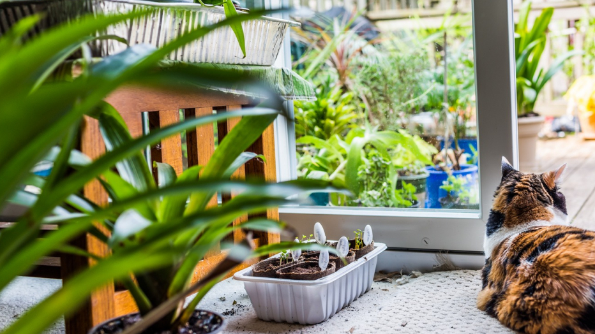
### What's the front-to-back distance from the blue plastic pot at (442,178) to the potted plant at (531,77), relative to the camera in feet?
2.0 ft

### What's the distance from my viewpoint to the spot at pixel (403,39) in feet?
10.6 ft

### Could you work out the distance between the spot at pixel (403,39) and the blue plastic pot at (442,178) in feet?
2.0 ft

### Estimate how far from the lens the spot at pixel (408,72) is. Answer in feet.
10.5 ft

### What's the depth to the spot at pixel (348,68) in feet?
10.8 ft

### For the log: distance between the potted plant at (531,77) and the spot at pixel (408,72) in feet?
2.6 ft

